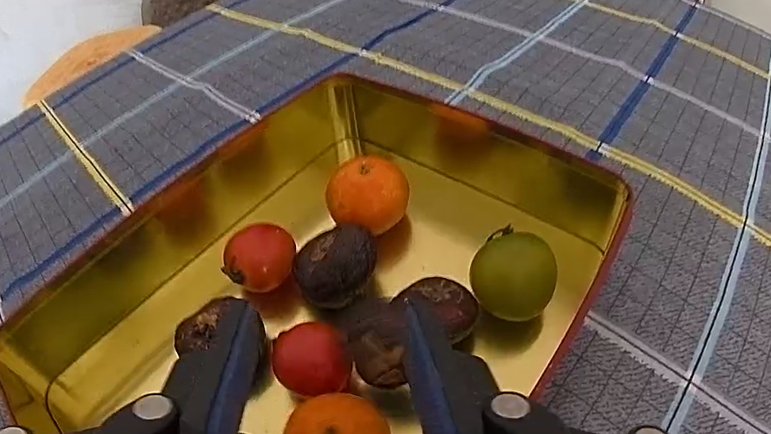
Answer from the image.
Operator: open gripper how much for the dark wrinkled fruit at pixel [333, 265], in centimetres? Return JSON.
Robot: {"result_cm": 3.6}
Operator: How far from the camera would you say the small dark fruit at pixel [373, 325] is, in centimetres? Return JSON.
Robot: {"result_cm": 17.4}
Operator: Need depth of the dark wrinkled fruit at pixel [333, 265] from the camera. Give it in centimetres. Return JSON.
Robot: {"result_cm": 20.2}
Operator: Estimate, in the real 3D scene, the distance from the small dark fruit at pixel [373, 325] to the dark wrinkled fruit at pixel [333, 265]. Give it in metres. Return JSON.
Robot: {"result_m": 0.036}
